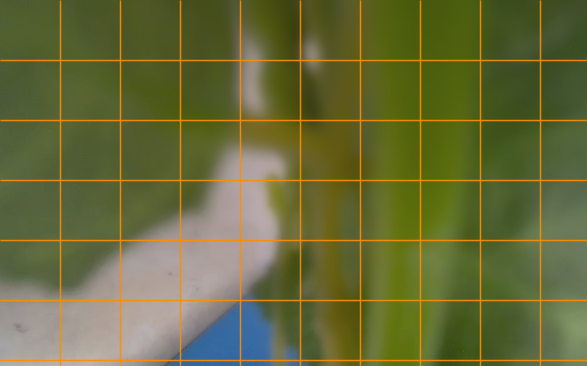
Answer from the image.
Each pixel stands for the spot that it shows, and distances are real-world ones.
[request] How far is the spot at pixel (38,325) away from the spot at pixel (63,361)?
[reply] Going straight from the spot at pixel (38,325) to the spot at pixel (63,361) covers 0.014 meters.
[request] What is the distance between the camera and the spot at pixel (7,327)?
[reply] The estimated depth of the spot at pixel (7,327) from the camera is 0.093 meters.
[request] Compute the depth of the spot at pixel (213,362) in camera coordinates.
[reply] The spot at pixel (213,362) sits 0.131 meters from the camera.
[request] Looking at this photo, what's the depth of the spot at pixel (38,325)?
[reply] The spot at pixel (38,325) lies at roughly 0.098 meters from the camera.
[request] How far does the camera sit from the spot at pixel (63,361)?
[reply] The spot at pixel (63,361) lies at roughly 0.103 meters from the camera.
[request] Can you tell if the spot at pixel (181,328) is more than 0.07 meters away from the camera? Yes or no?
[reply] yes
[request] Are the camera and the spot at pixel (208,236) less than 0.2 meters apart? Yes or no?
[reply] yes
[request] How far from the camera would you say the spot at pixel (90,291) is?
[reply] The spot at pixel (90,291) has a depth from the camera of 0.106 meters.
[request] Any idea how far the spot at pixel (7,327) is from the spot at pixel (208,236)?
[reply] The real-world distance between the spot at pixel (7,327) and the spot at pixel (208,236) is approximately 0.061 meters.
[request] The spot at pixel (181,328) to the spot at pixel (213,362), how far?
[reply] The spot at pixel (181,328) and the spot at pixel (213,362) sit about 0.018 meters from each other.
